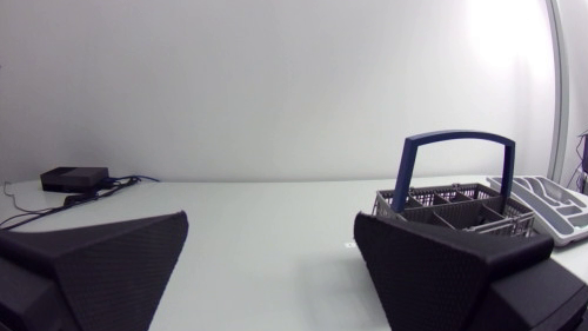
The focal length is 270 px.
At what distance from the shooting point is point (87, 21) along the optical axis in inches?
24.05

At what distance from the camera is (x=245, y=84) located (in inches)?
29.05

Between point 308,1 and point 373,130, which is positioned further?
point 373,130

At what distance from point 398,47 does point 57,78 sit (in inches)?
47.44

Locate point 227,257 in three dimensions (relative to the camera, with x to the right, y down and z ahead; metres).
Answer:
(-0.106, 0.151, 0.407)

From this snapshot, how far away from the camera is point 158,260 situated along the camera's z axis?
0.075 meters

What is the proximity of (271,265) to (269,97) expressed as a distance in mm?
508

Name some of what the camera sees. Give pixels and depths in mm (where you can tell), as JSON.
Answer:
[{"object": "cutlery basket", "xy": [459, 202]}, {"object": "drawer organizer", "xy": [576, 231]}, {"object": "black box", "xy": [74, 178], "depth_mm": 591}]

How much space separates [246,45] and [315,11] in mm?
235

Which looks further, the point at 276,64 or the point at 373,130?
the point at 373,130

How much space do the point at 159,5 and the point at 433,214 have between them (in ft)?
2.882

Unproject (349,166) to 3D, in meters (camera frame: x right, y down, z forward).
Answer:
(0.177, 0.004, 0.834)

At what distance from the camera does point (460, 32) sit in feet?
2.472

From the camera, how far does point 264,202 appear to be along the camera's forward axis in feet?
2.125

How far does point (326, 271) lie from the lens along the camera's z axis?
1.242 feet

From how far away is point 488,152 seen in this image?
2.901 ft

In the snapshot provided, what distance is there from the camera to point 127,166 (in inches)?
29.98

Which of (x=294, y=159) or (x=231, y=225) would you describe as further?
(x=294, y=159)
